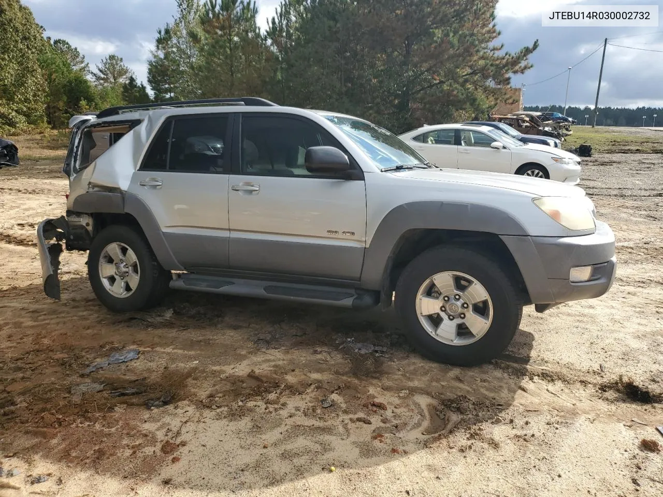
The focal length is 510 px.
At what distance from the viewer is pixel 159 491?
2408 millimetres

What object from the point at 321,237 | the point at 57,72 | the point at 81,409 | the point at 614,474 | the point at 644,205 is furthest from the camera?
the point at 57,72

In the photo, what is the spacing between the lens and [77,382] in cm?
351

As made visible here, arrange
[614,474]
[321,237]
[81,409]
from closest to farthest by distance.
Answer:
[614,474] → [81,409] → [321,237]

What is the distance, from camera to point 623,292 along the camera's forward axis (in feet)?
17.5

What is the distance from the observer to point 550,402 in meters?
3.25

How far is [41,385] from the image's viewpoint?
136 inches

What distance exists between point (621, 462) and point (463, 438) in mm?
790

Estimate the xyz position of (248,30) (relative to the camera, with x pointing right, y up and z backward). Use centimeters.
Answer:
(-369, 974, -2283)

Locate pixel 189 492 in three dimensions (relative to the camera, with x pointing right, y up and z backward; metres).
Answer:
(-0.67, -1.15, -2.40)

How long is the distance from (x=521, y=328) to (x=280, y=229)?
226 cm

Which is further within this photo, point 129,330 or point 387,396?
point 129,330

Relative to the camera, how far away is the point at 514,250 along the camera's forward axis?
11.2ft

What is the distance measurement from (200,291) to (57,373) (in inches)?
49.4

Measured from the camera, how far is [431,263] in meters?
3.60

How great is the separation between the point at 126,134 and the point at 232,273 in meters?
1.66

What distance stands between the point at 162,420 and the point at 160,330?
1.55m

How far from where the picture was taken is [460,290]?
3.60m

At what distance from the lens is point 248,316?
4805mm

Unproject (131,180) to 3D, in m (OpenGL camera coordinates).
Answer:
(-1.79, 0.60, -4.57)

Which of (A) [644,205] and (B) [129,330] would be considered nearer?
(B) [129,330]

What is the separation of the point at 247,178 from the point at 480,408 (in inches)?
96.3

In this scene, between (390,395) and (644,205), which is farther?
(644,205)
